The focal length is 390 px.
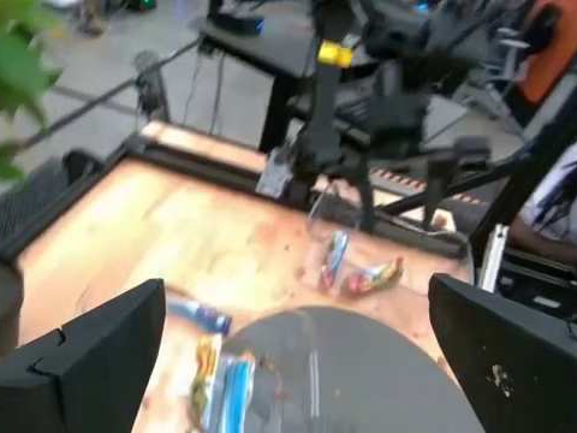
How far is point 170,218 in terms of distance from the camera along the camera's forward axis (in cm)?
68.5

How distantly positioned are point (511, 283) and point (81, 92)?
2984mm

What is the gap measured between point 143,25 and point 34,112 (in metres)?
4.932

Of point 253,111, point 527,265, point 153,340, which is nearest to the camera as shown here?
point 153,340

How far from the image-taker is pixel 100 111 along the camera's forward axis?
2615 millimetres

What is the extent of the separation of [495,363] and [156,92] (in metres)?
2.309

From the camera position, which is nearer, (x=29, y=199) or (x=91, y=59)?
(x=29, y=199)

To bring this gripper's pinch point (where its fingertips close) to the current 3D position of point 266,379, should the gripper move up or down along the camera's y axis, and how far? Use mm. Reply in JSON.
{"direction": "down", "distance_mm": 188}

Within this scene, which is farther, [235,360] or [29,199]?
[29,199]

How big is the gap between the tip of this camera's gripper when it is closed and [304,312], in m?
0.506

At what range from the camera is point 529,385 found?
2.96 inches

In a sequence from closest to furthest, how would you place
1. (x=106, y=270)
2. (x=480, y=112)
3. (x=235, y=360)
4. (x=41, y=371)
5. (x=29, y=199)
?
(x=41, y=371) < (x=235, y=360) < (x=106, y=270) < (x=29, y=199) < (x=480, y=112)

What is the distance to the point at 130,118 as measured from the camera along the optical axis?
2.647m

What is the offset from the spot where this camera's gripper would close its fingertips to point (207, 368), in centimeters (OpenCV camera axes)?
(-9.5, 15.4, 32.7)

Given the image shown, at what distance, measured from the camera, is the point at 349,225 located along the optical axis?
2.638ft

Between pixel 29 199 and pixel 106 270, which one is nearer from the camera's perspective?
pixel 106 270

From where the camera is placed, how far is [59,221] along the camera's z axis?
608 mm

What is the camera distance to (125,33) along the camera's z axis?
13.383 feet

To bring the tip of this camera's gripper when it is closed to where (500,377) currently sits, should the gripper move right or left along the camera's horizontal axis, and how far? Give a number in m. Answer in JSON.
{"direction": "right", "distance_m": 0.042}

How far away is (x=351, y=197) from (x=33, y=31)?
656 mm

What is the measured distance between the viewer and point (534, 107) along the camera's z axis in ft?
15.341

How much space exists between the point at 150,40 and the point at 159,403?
438.4cm

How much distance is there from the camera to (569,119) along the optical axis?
636 millimetres

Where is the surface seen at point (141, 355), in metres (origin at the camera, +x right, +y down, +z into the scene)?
(-0.034, 0.032, 0.087)

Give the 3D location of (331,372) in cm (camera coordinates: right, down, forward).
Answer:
(5.7, 21.1, 53.0)

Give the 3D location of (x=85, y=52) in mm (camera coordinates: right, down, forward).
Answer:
(-1843, -1492, 3404)

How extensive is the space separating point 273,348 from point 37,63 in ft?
1.425
